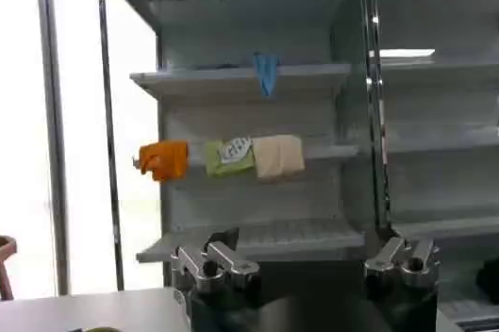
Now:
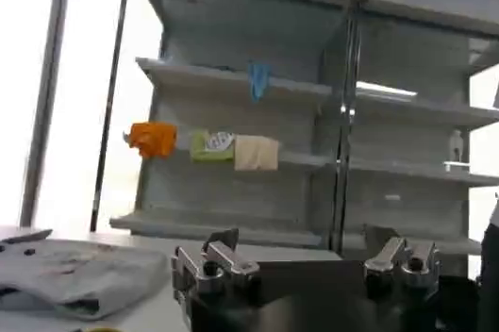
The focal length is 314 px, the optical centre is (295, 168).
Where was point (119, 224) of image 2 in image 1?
[147, 258]
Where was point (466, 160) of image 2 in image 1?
out of view
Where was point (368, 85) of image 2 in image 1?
[391, 52]
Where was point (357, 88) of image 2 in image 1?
[381, 58]
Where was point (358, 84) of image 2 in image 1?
[382, 53]
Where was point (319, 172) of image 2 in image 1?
[350, 161]
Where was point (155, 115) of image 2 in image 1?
[164, 132]
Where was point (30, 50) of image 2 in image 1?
[30, 89]
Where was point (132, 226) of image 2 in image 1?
[162, 258]
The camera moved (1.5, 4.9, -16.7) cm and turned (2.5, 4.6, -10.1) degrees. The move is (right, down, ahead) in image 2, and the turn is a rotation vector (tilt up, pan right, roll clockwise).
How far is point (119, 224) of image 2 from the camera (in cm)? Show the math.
Same point in image 1: (147, 258)
Lens distortion: small
Without the rotation = (147, 258) rotated by (-2.5, -4.6, 10.1) degrees = (97, 246)
Disparity in x = 97 - 119 = -22 px
Pixels from centre = 97 - 295 = -198 px
Depth = (focal length * move right - pixels from centre * move ahead) / disparity = (314 * 1.5 - (-198) * (-16.7)) / (-22) = (471 - 3306.6) / (-22) = -2835.6 / (-22) = 128.9 cm
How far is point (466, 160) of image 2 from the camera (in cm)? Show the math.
Same point in image 1: out of view, so can't triangulate
Depth by eye ≈ 167.8 cm
